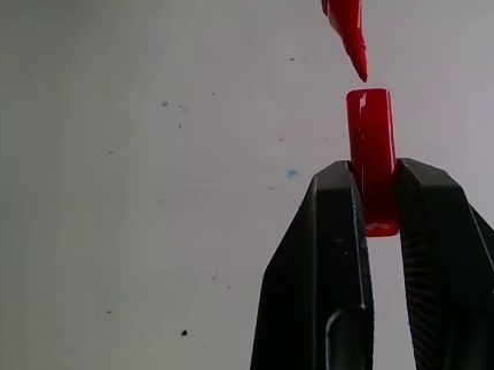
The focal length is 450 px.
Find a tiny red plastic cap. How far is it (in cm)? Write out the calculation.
Position in the image: (367, 104)
Edges: (367, 90), (379, 236)
Size in the image = sqrt((379 - 367)^2 + (236 - 90)^2) = 146 px
Real size ≈ 3.3 cm
Depth = focal length * real size / size in the image = 450 * 3.3 / 146 = 10.2 cm
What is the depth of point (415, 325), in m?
0.08
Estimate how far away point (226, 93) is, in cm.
22.5
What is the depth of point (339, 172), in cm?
9.1
